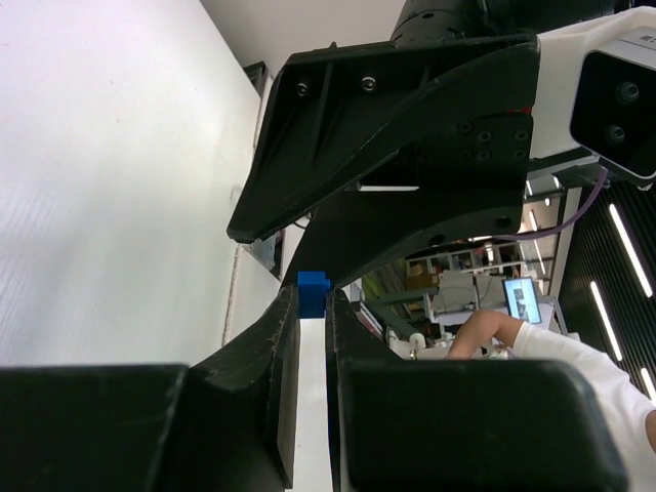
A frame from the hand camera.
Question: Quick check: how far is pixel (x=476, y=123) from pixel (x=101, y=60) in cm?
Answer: 40.0

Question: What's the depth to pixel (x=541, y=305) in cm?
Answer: 317.7

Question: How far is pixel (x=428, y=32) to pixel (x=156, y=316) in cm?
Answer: 36.2

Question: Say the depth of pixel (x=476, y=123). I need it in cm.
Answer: 17.0

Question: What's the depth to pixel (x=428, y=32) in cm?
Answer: 19.8

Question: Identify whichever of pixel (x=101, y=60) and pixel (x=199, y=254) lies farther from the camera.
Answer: pixel (x=199, y=254)

